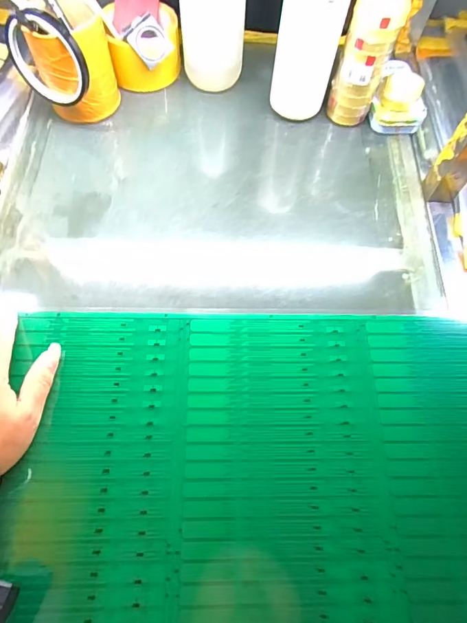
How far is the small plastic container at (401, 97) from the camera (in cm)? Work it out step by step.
Edge pixels: (397, 59), (397, 134)
True size ≈ 8.9 cm
Size in pixels = 134 - 59 = 75 px
Focal length ≈ 410 px
Depth = focal length * true size / size in pixels = 410 * 8.9 / 75 = 48.7 cm
